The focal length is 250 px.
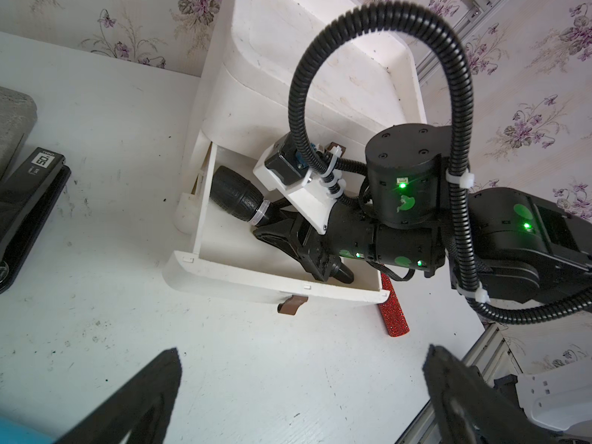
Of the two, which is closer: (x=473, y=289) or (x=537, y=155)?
(x=473, y=289)

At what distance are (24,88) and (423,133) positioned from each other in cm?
48.7

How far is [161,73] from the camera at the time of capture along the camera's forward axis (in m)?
0.465

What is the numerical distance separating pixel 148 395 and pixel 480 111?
2.974 feet

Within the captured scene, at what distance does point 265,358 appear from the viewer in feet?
1.175

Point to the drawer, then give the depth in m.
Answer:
(261,285), 0.231 m

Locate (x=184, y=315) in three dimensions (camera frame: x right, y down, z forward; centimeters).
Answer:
(-14.1, 11.1, 33.0)

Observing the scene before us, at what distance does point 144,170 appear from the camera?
1.243 feet

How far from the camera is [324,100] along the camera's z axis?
230 millimetres

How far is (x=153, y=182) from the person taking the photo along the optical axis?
37.8cm

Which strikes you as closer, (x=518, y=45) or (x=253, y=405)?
(x=253, y=405)

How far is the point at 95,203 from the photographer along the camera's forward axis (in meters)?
0.330

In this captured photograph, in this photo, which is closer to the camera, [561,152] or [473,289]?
[473,289]

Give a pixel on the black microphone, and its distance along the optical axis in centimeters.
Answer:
[239,194], 29.3 centimeters

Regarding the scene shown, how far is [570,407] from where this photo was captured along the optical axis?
331mm

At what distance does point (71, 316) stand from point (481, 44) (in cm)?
101.0

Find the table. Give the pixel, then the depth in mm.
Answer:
(105,268), 308 mm

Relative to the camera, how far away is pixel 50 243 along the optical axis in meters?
0.292

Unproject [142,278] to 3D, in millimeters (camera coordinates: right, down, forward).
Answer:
(-189, 65, 322)

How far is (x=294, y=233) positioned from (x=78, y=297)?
0.244 m
